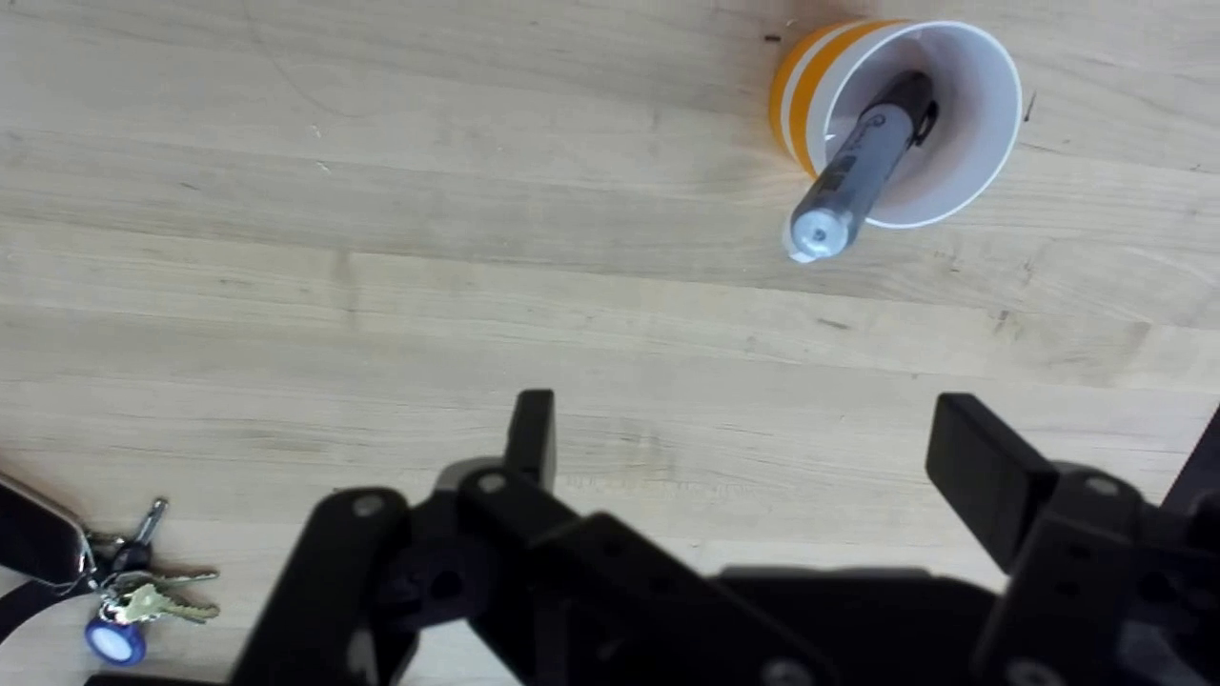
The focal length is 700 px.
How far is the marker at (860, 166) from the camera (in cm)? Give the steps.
Physical size ≈ 2.1 cm
Opposite edges: (838, 151), (888, 186)
Apparent size = √((888 - 838)² + (186 - 151)²) = 61 px
Distance = focal length · physical size / apparent size = 700 · 2.1 / 61 = 24.1 cm
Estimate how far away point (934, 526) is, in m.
0.449
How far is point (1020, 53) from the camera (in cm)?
32.1
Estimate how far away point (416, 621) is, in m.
0.113
